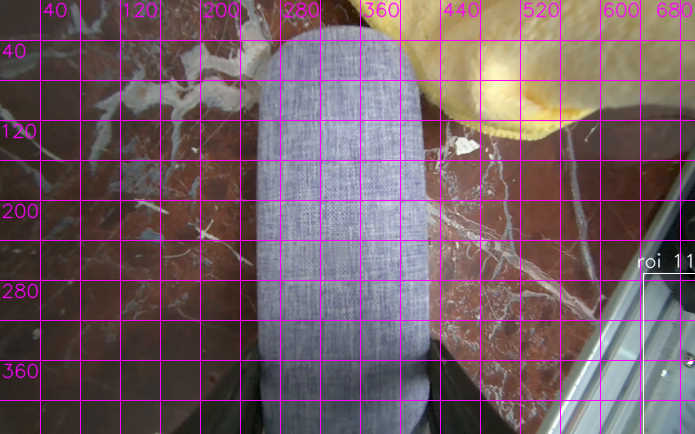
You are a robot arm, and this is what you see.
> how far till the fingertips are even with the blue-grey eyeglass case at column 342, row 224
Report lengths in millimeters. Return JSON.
{"result_mm": 7}
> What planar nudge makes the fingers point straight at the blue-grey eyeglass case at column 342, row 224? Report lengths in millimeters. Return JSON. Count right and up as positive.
{"right_mm": -1, "up_mm": 50}
